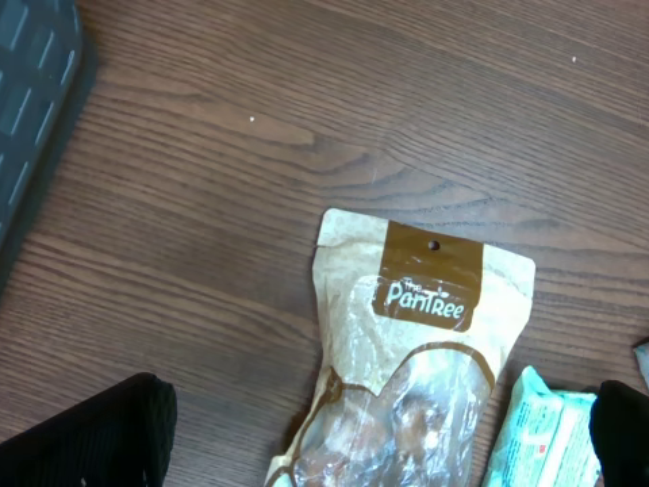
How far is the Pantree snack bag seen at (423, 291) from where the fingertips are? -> Roughly 19.0 centimeters.
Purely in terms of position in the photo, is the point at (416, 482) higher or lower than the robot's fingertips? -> Lower.
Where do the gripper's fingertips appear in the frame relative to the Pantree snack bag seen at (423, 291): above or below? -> Below.
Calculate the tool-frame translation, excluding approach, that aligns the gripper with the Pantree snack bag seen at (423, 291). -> Right by 2.9 centimeters / down by 7.9 centimeters.
